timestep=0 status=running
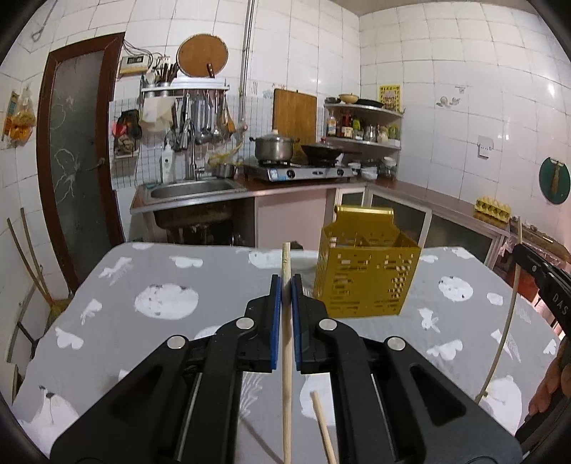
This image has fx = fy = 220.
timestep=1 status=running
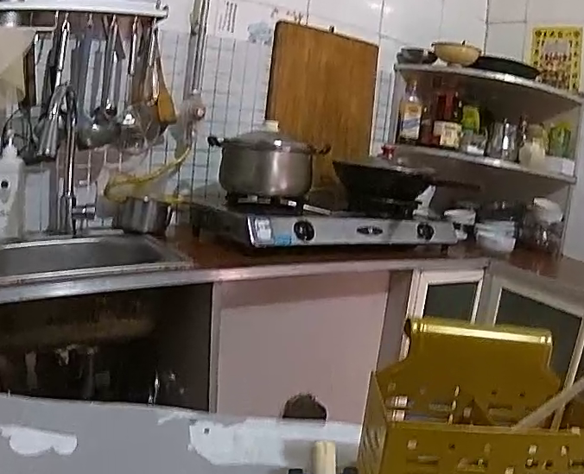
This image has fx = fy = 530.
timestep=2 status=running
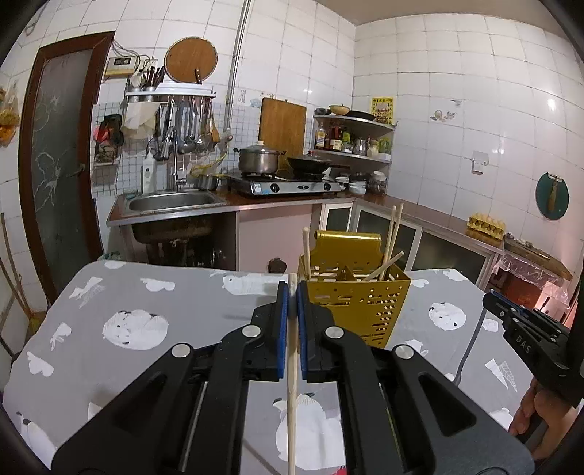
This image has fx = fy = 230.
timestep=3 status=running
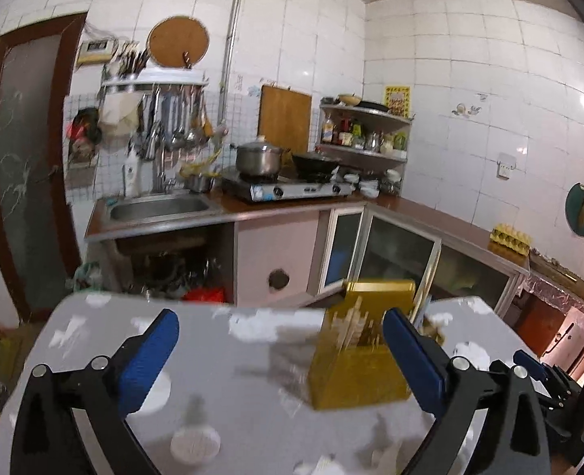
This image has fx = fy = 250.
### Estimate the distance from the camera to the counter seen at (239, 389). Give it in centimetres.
30.2 cm

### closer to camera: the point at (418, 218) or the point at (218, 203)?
The point at (218, 203)

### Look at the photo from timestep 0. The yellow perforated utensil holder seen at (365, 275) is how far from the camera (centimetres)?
30.4 cm

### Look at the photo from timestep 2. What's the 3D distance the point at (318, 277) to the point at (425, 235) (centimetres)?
119.6 cm

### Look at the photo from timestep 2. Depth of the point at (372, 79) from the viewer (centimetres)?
181.4 cm

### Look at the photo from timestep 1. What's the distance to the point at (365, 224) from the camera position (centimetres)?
139.5 cm

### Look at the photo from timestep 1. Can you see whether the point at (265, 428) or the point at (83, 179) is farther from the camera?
The point at (83, 179)

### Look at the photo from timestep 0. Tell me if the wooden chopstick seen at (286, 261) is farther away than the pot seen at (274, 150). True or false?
False

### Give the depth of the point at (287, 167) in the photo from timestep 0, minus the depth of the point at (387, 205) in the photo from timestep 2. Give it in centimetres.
-20.2 cm

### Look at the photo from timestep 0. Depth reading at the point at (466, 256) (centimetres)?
52.0 cm

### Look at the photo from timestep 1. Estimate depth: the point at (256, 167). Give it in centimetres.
135.0 cm

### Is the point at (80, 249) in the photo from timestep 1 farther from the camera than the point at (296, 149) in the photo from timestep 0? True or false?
False

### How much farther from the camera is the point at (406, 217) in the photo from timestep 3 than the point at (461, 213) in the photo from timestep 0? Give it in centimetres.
36.0 cm

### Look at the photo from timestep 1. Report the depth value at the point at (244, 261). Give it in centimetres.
117.3 cm

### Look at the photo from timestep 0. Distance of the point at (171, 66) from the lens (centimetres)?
99.0 cm

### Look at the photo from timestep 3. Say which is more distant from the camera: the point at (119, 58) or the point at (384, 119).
The point at (384, 119)

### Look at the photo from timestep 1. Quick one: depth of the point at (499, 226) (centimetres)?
201.5 cm

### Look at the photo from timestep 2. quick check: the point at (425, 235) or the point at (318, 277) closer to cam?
The point at (318, 277)

